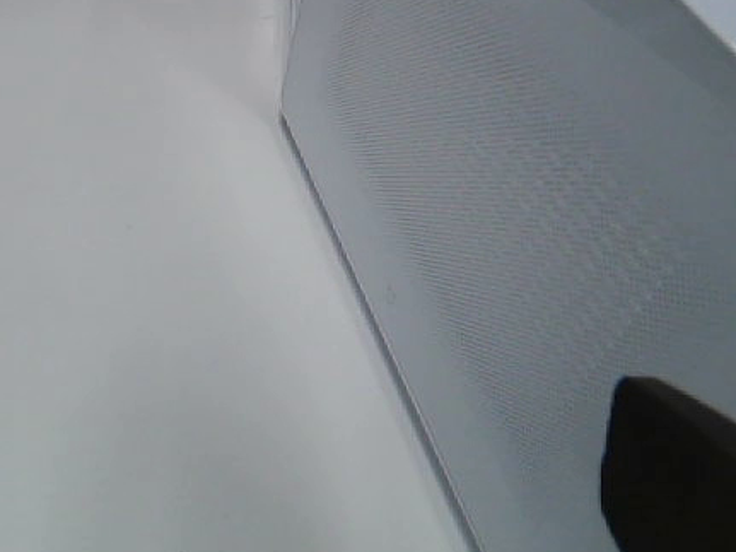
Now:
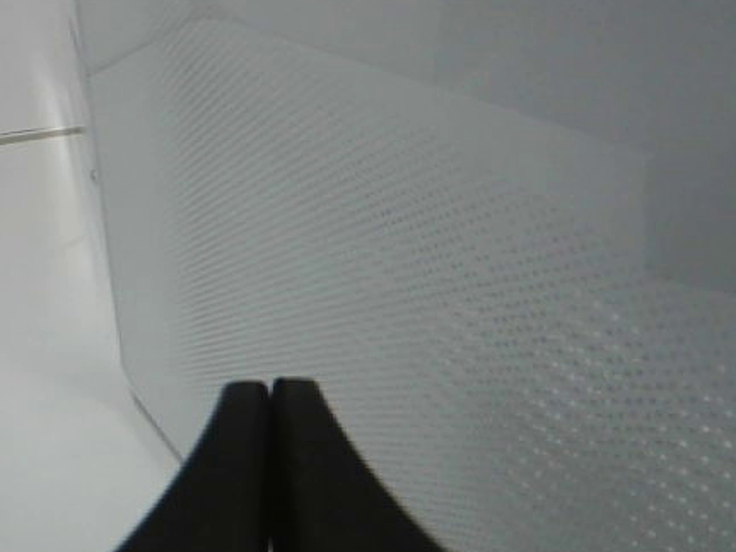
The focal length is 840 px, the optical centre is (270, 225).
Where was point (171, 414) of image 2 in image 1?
[304, 127]
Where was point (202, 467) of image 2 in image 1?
on the gripper
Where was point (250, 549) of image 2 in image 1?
on the gripper
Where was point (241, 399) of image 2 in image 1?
on the gripper
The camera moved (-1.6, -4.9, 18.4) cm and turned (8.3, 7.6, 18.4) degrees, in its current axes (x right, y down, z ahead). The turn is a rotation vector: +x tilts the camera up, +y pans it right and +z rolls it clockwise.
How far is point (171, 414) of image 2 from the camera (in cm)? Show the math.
Match in image 1: (304, 127)
Lens distortion: small
Without the rotation = (304, 127) rotated by (-8.3, -7.6, -18.4) degrees = (181, 259)
Disparity in y = 259 − 414 = -155 px
Pixels from centre = 259 − 225 = 34 px
Depth = (focal length × move down − pixels from centre × move ahead) ÷ disparity = (840 × (-4.9) − 34 × 18.4) ÷ (-155) = (-4116 − 625.6) ÷ (-155) = -4741.6 ÷ (-155) = 30.6 cm
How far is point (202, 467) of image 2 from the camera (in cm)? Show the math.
Match in image 1: it moves with the camera, so can't triangulate
Estimated depth ≈ 9.2 cm
